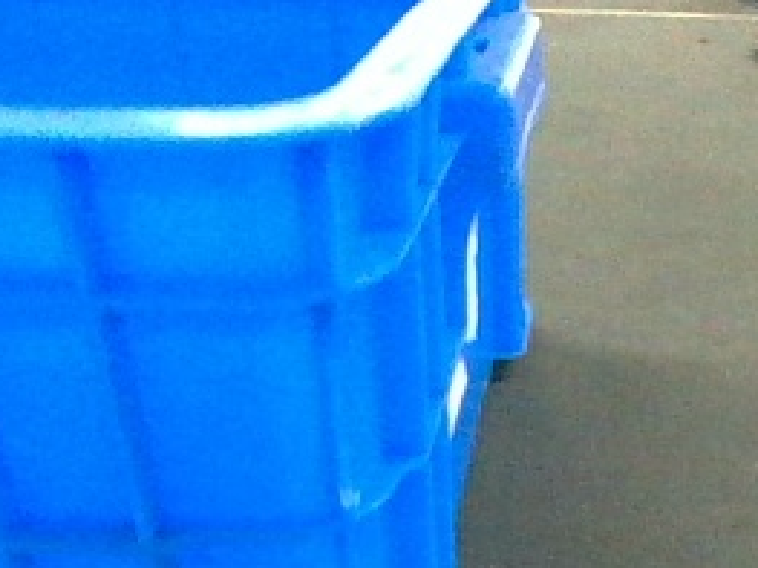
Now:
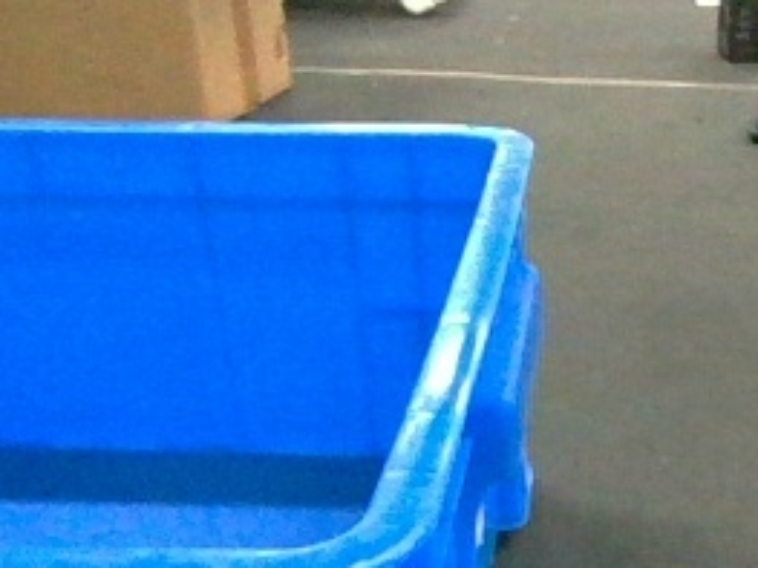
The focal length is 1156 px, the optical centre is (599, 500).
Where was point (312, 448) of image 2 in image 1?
hidden
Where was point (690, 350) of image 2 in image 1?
[698, 223]
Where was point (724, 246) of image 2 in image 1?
[733, 140]
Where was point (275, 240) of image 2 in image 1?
[250, 41]
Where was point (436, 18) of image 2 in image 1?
out of view
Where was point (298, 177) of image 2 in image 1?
out of view
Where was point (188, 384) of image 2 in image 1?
hidden
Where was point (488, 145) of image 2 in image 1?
out of view
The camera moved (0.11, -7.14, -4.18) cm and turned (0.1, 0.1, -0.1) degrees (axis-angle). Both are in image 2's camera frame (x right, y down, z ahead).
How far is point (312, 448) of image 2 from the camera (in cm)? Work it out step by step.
Match in image 1: hidden, so can't triangulate
Estimated depth: about 56.3 cm
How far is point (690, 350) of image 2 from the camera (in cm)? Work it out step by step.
Match in image 1: (698, 223)
Lens distortion: small
With the camera's turn undone = (698, 223) rotated by (-0.1, -0.1, 0.1) degrees = (696, 225)
Parallax in y = 225 - 350 = -125 px
Pixels from centre = 225 - 500 = -275 px
Depth = (focal length * move down - pixels from centre * move ahead) / parallax = (1156 * (-7.14) - (-275) * (-4.18)) / (-125) = (-8253.84 - 1149.5) / (-125) = -9403.34 / (-125) = 75.2 cm
